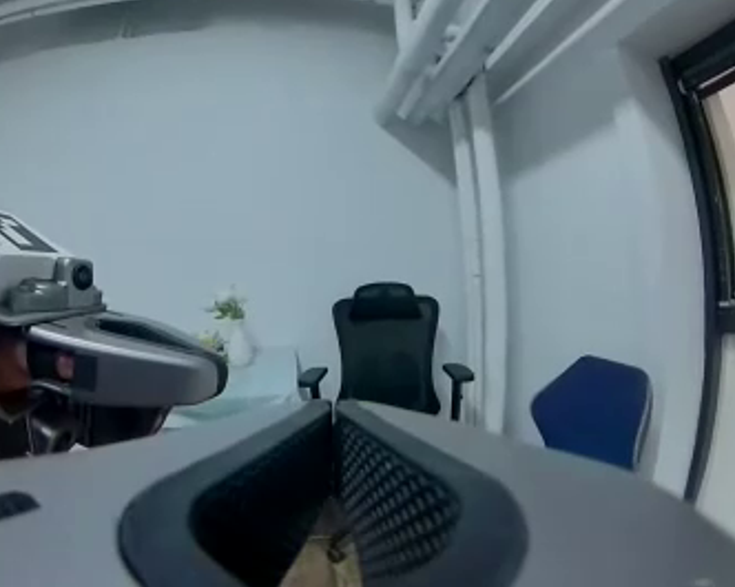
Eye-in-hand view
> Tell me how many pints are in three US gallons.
There are 24 US pints in three US gallons.
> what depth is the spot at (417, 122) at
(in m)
About 1.80 m
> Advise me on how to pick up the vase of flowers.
Grip the body of the vase gently and keep it upright so that it doesn't tip or crush the flowers.
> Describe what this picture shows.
A wide-angle view past a gripper's grey jaws shows a pale-walled room with a black office chair, a blue chair back, a table with a vase of flowers, and another gripper-like device on the left.
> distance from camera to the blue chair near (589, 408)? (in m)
About 0.89 m
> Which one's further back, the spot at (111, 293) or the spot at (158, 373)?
The spot at (111, 293)
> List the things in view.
Gripper jaws, a grey handheld device with a small camera, a white vase with flowers, a table, a black office chair, a blue chair back, white pipes and a dark-framed door or window.
